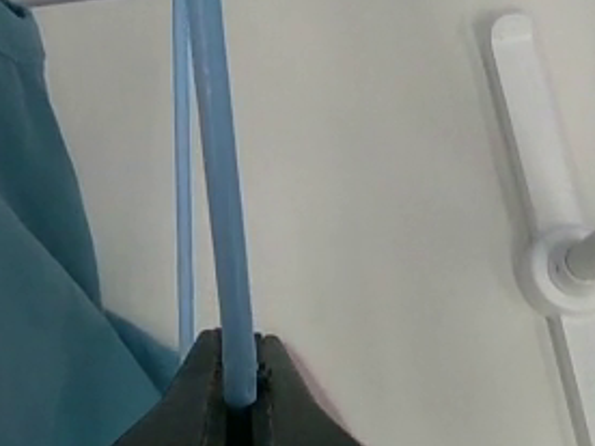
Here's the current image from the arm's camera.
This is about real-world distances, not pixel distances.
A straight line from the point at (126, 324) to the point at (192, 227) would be 3.1 inches long.
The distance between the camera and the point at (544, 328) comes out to 21.6 inches.
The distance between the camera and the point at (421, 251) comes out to 22.1 inches.
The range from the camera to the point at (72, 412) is 18.7 inches.
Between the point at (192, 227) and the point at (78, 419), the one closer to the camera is the point at (78, 419).
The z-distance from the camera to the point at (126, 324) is 20.6 inches.
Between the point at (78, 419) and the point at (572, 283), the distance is 12.1 inches.
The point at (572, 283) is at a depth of 20.6 inches.
